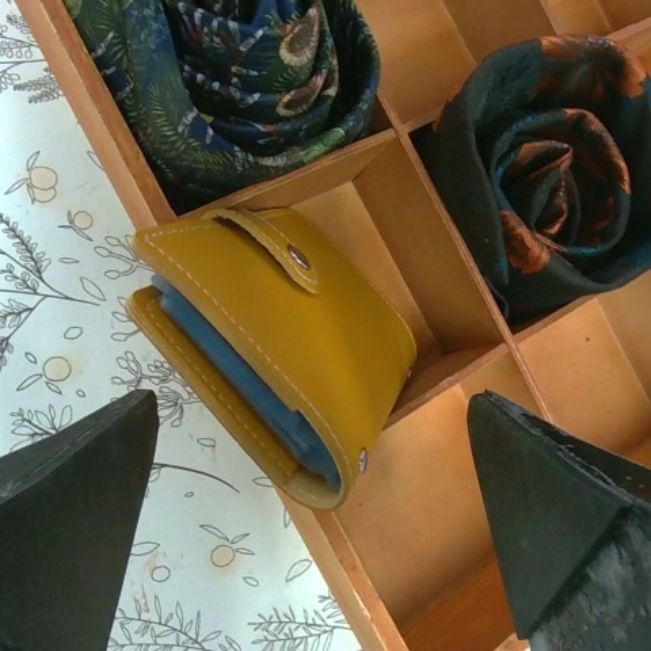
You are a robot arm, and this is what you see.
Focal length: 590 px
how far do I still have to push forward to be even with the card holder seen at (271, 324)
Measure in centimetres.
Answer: 1.5 centimetres
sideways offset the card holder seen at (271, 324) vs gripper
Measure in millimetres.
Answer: 10 millimetres left
